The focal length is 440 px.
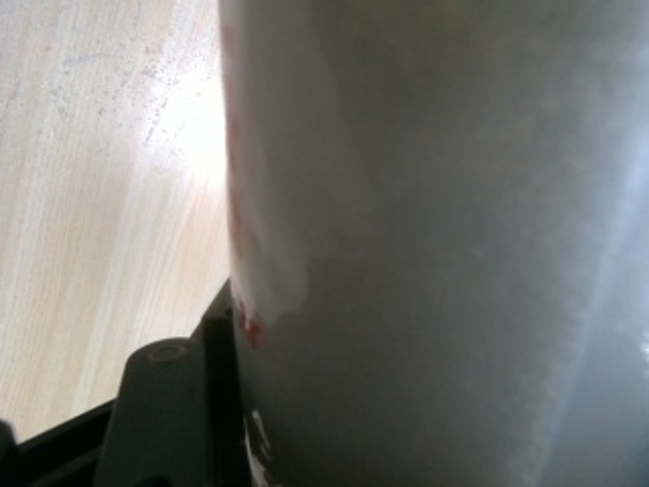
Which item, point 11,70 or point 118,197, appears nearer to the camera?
point 11,70

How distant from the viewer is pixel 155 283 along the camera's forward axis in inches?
10.61

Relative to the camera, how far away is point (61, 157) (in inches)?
7.21

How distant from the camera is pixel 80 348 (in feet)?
0.751

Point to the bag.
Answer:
(483, 244)

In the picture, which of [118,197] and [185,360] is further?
[118,197]

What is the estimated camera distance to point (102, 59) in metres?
0.186

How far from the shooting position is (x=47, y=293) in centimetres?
19.8

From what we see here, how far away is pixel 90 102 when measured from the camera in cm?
18.8

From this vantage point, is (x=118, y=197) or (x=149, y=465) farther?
(x=118, y=197)

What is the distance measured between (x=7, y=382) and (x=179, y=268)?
0.350 feet

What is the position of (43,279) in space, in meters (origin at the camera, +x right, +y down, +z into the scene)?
(-0.118, 0.015, 0.194)

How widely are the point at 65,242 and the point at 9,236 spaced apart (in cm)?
2.8

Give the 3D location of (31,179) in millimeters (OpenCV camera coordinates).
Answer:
(-110, -24, 173)

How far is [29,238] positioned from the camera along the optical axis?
18.1 centimetres

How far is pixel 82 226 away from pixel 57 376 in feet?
0.249

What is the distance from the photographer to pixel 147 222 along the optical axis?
0.247 m

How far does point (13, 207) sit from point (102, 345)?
0.102m
